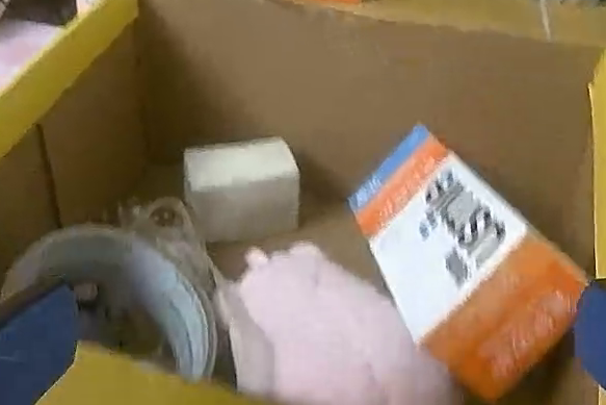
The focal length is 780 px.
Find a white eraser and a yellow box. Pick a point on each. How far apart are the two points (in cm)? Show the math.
White eraser: pixel (246, 185), depth ≈ 37.6 cm
Yellow box: pixel (154, 72), depth ≈ 40.6 cm
Difference in the image plane ≈ 7.7 cm
Depth difference = 40.6 − 37.6 = 3.0 cm
Total distance = √(difference in the image plane² + depth difference²) = √(7.7² + 3.0²) = 8.3 cm
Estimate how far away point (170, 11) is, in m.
0.385
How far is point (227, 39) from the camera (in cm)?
38.5
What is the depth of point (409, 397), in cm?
24.1
